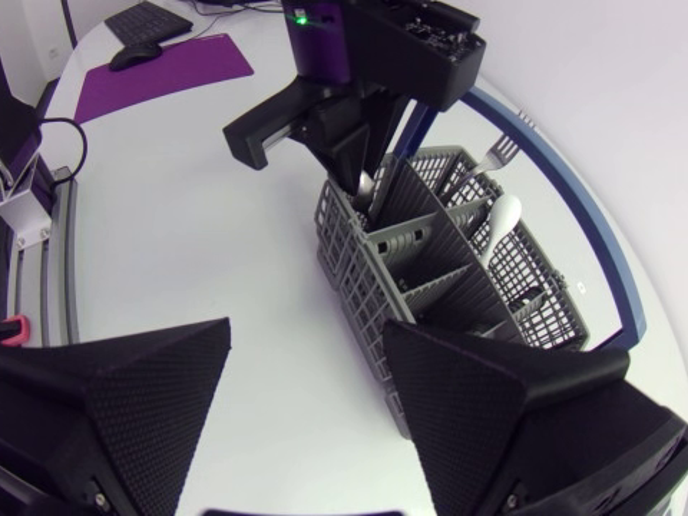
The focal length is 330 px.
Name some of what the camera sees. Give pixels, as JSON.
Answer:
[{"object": "basket", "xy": [440, 273]}]

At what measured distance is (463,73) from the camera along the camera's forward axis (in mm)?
116

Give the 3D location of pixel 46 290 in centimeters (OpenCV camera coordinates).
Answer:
(-29.5, 3.8, 22.4)

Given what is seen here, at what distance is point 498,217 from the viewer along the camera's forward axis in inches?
10.04

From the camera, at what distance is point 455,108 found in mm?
561

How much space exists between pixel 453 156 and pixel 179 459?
307 millimetres

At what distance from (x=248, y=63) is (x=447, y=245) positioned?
528 millimetres

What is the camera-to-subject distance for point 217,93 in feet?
1.525

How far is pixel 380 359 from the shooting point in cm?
25.9

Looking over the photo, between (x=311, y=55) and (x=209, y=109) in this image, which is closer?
(x=311, y=55)

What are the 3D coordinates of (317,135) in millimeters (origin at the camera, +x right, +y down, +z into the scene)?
(-13, -63, 158)

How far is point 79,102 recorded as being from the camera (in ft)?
1.361

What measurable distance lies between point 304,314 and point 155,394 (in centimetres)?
24.9

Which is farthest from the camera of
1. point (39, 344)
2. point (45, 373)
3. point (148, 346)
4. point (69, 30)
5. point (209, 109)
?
point (69, 30)

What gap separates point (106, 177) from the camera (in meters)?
0.343

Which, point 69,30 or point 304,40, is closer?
point 304,40

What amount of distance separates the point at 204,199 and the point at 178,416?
1.072 ft

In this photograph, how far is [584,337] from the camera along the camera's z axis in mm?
215
